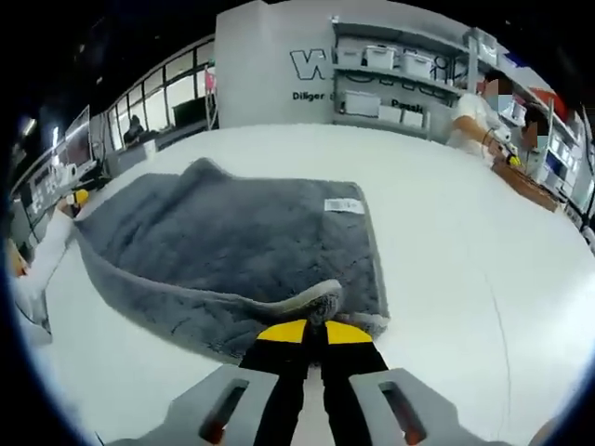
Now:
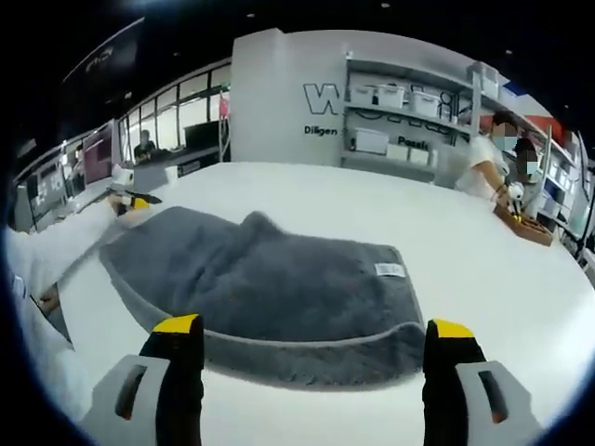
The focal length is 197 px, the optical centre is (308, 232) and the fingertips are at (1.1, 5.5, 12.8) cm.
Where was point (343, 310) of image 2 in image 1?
[267, 252]
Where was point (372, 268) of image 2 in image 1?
[320, 203]
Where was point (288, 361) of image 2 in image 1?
[177, 312]
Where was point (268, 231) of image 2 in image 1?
[212, 177]
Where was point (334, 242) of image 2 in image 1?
[281, 182]
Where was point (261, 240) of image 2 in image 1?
[202, 185]
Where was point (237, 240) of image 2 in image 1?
[176, 187]
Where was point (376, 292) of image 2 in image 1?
[316, 230]
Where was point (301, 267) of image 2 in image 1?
[234, 207]
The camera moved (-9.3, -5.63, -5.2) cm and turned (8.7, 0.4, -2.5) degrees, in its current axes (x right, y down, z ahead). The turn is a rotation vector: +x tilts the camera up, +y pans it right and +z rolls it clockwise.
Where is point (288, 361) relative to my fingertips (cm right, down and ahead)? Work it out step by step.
Same point in image 1: (177, 312)
Lens distortion: too large to triangulate
Depth ≈ 17.7 cm
Right of the camera ≈ -2.1 cm
Down from the camera ≈ 13.9 cm
Offset = (right, down, depth) − fingertips = (-2.1, 13.9, 17.7) − (1.1, 5.5, 12.8) = (-3.2, 8.4, 4.9) cm
Would closing now pinch that exact spot? no
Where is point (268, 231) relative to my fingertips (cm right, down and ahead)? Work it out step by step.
Same point in image 1: (212, 177)
Lens distortion: too large to triangulate
Depth ≈ 37.1 cm
Right of the camera ≈ -7.6 cm
Down from the camera ≈ 0.0 cm
Offset = (right, down, depth) − fingertips = (-7.6, 0.0, 37.1) − (1.1, 5.5, 12.8) = (-8.7, -5.5, 24.3) cm
Would closing now pinch that exact spot? no
